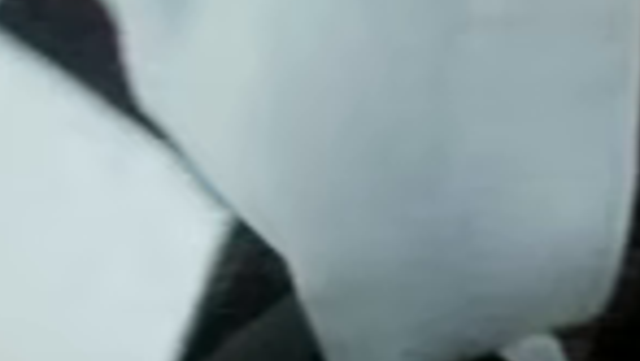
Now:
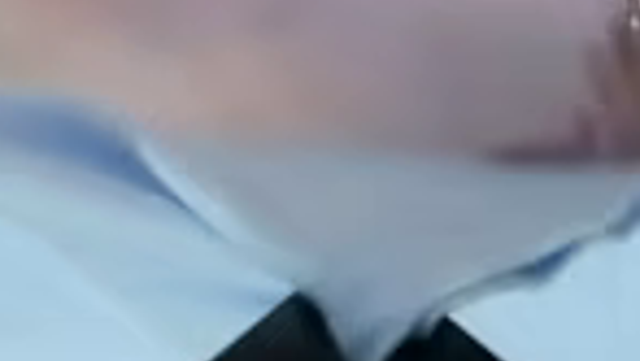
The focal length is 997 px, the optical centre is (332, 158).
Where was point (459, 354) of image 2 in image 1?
on the gripper
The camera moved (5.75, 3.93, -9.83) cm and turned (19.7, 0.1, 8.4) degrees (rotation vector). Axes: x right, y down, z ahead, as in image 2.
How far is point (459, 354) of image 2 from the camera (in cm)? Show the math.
Match in image 1: it moves with the camera, so can't triangulate
Depth ≈ 12.8 cm
